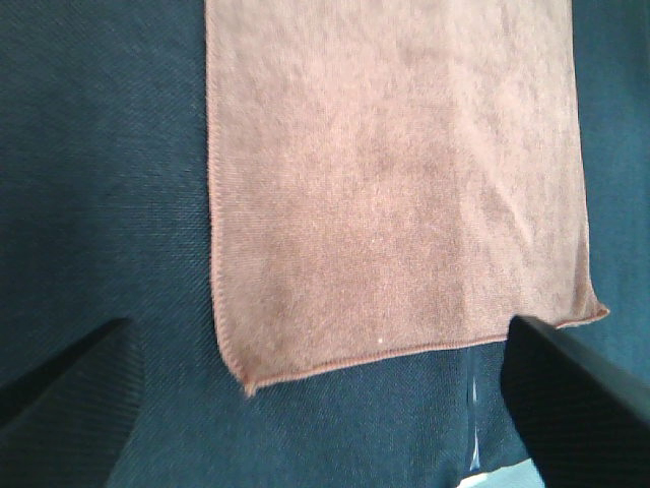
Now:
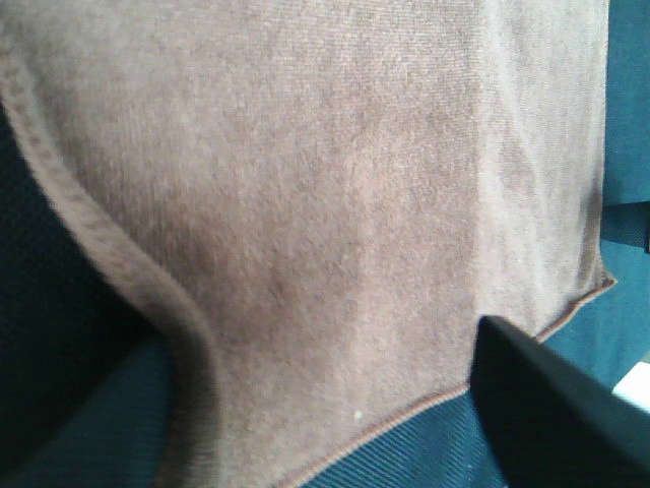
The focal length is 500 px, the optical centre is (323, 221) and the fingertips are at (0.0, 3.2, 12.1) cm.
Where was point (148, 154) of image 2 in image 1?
[268, 168]
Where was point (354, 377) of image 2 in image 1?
[377, 317]
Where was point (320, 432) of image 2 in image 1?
[354, 341]
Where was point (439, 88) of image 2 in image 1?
[430, 150]
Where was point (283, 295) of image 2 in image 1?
[329, 251]
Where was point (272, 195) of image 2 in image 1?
[327, 197]
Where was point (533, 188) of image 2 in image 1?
[514, 223]
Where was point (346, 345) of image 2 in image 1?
[371, 294]
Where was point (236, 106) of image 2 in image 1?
[311, 151]
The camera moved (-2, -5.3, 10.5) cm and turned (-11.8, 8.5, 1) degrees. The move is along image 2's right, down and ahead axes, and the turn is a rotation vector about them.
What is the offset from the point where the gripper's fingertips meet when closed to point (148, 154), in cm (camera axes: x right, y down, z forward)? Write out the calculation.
Match in image 1: (268, 168)
Lens distortion: small
Without the rotation = (268, 168) rotated by (11.8, -8.5, -1) degrees = (185, 58)
Disparity in y = 58 - 154 = -96 px
Pixels from centre = 58 - 221 = -163 px
Depth = (focal length · move down - pixels from centre · move ahead) / disparity = (500 · (-5.3) - (-163) · 10.5) / (-96) = (-2650 - (-1711.5)) / (-96) = -938.5 / (-96) = 9.8 cm
Right of the camera = (x - centre x) · depth / focal length = (148 - 323) · 9.8 / 500 = -3.4 cm
Down from the camera = (y - centre y) · depth / focal length = (154 - 221) · 9.8 / 500 = -1.3 cm
Offset = (right, down, depth) - fingertips = (-3.4, -1.3, 9.8) - (0.0, 3.2, 12.1) = (-3.4, -4.5, -2.3) cm
Is that point where the fingertips would close? no
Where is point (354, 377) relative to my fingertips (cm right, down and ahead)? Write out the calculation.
Match in image 1: (377, 317)
Lens distortion: small
Without the rotation = (377, 317) rotated by (11.8, -8.5, -1) degrees = (303, 212)
Disparity in y = 212 - 377 = -165 px
Pixels from centre = 212 - 221 = -9 px
Depth = (focal length · move down - pixels from centre · move ahead) / disparity = (500 · (-5.3) - (-9) · 10.5) / (-165) = (-2650 - (-94.5)) / (-165) = -2555.5 / (-165) = 15.5 cm
Right of the camera = (x - centre x) · depth / focal length = (354 - 323) · 15.5 / 500 = 1.0 cm
Down from the camera = (y - centre y) · depth / focal length = (377 - 221) · 15.5 / 500 = 4.8 cm
Offset = (right, down, depth) - fingertips = (1.0, 4.8, 15.5) - (0.0, 3.2, 12.1) = (1.0, 1.6, 3.4) cm
Is that point where the fingertips would close? no
